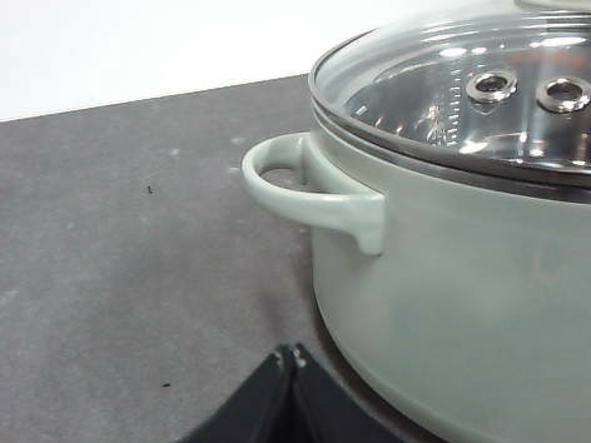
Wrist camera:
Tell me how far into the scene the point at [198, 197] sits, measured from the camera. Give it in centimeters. 48.9cm.
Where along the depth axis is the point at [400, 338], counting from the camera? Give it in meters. 0.229m.
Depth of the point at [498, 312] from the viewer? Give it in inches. 7.5in.
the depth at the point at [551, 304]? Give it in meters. 0.179m.
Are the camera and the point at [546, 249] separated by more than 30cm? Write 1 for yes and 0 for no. 0
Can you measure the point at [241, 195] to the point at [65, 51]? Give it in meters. 0.370m.
